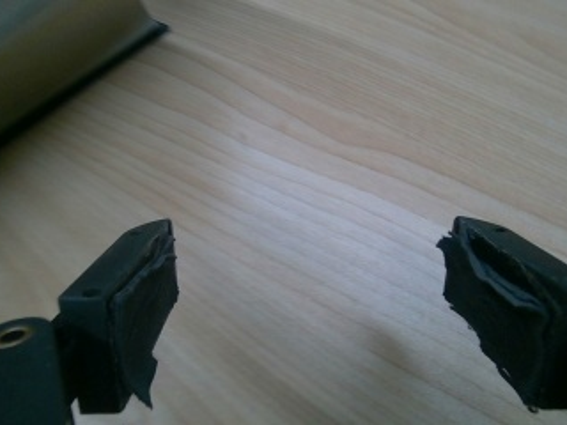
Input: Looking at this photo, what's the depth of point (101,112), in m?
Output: About 0.172 meters.
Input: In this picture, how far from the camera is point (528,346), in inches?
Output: It's 2.7 inches away.
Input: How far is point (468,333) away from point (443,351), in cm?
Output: Roughly 1.1 centimeters.
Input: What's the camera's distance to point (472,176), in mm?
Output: 152 millimeters from the camera.
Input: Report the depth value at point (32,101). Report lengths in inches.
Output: Point (32,101) sits about 6.5 inches away.
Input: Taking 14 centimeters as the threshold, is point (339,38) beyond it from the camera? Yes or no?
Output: Yes.
